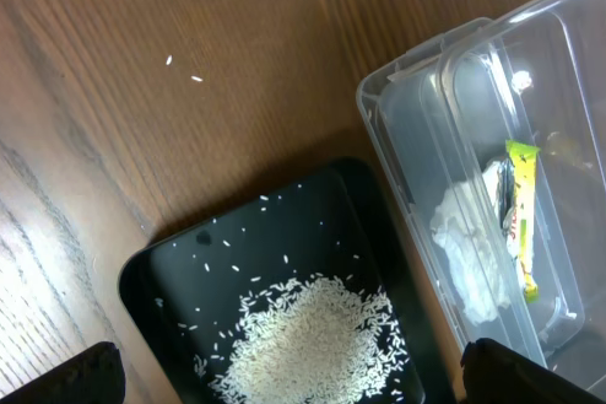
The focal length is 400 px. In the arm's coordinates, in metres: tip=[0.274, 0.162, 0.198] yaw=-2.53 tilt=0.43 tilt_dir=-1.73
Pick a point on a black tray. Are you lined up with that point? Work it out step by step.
Black tray: pixel (319, 221)
Spot straight below the gripper: (202, 226)
Offset right in the image ≈ 0.091 m
Offset up in the image ≈ 0.000 m
Image right, in the arm's axes = (cos(yaw), sin(yaw)) = (cos(-2.53), sin(-2.53)) = (-0.819, -0.574)
Image up, in the arm's axes = (-sin(yaw), cos(yaw)) = (0.574, -0.819)
Move = offset right × image right + offset up × image up = 0.091 × (-0.819, -0.574) + 0.000 × (0.574, -0.819) = (-0.075, -0.052) m
Target = tip + move = (0.274, 0.162) + (-0.075, -0.052) = (0.199, 0.110) m
Distance to move = √((-0.075)² + (-0.052)²) = 0.091 m
Lined up (within 0.02 m)? 0.091 ≥ 0.02, so no
